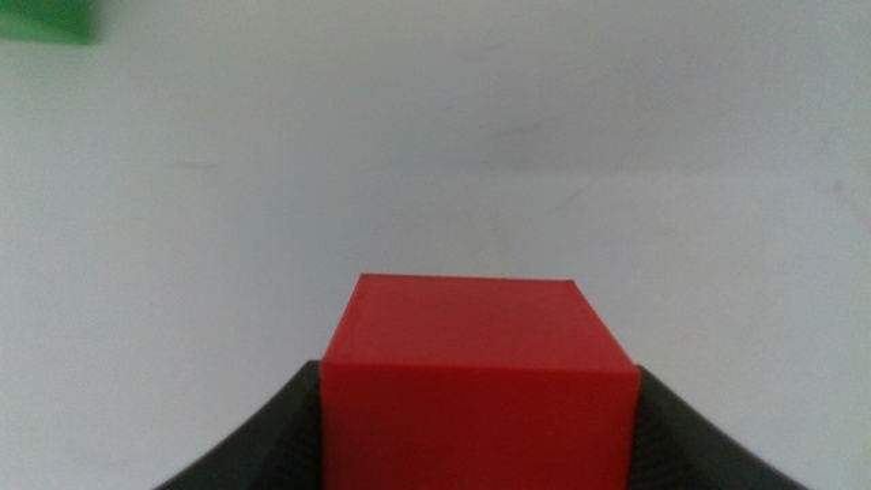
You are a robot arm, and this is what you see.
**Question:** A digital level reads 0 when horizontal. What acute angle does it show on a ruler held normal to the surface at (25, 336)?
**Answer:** 90 deg

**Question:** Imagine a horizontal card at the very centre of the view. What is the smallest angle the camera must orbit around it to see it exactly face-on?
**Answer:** 8 deg

